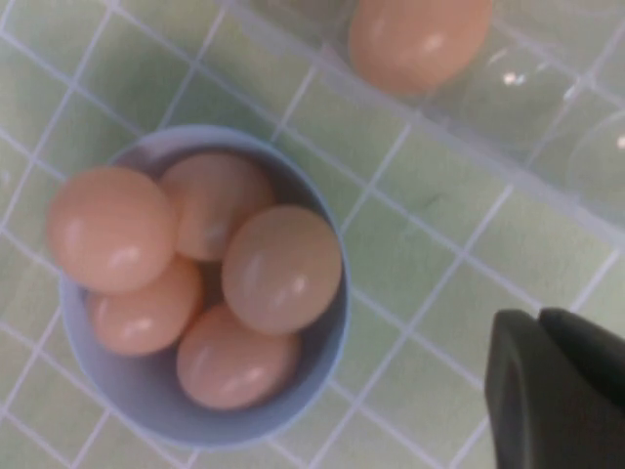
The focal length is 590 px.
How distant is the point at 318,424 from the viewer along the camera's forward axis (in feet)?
0.909

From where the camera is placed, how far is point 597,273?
24.1 centimetres

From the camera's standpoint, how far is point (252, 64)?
26.6 centimetres

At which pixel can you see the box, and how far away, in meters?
[547, 147], 0.238 meters

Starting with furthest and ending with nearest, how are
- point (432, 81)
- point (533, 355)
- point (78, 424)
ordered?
point (78, 424) → point (432, 81) → point (533, 355)

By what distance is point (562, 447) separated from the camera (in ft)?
0.221

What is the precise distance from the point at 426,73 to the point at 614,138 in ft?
0.260

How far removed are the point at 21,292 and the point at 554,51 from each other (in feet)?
0.907

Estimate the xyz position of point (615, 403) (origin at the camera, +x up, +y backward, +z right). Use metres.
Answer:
(-0.022, -0.082, 0.043)

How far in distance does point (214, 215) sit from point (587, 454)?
0.180m

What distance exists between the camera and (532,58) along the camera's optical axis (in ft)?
0.776

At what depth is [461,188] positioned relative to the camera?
250mm

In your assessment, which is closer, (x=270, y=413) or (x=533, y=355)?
(x=533, y=355)

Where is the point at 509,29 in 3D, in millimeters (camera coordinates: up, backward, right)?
(85, -238, 82)

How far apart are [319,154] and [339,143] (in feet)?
0.033

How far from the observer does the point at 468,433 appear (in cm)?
26.0

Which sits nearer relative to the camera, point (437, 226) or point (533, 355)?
point (533, 355)

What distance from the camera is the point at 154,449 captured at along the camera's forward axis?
301 mm
